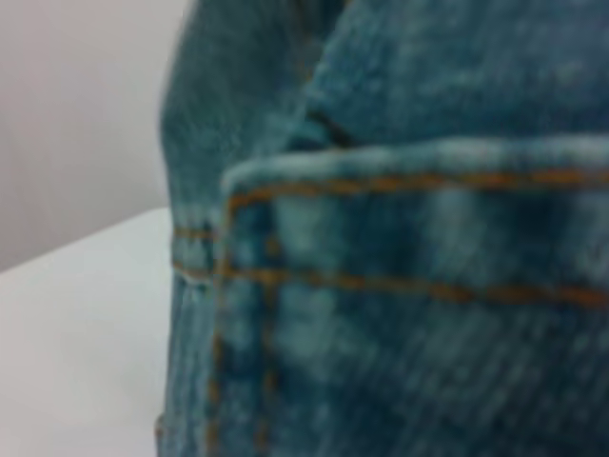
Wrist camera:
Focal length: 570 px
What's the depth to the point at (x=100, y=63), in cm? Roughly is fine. 63 cm
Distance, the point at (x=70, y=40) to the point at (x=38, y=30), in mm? 38 mm
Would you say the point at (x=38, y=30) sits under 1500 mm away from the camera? yes
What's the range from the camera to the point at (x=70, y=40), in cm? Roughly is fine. 63 cm
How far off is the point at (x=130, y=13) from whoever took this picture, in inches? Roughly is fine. 24 in
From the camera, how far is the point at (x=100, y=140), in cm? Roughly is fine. 68 cm
